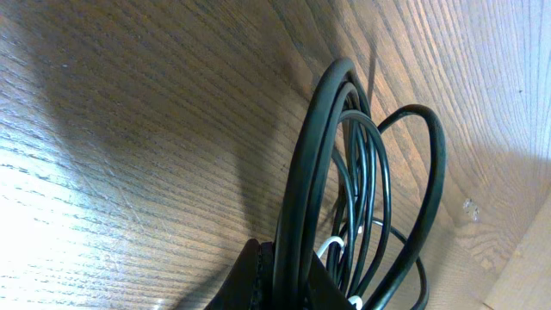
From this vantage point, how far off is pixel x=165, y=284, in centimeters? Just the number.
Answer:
13.3
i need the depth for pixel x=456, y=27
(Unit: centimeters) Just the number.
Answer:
19.8
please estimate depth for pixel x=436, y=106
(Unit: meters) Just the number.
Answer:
0.221
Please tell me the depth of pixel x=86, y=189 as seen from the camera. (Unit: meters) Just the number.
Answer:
0.099
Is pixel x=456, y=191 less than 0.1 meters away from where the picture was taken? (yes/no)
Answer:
no
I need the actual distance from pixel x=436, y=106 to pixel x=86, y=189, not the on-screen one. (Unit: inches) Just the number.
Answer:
9.3
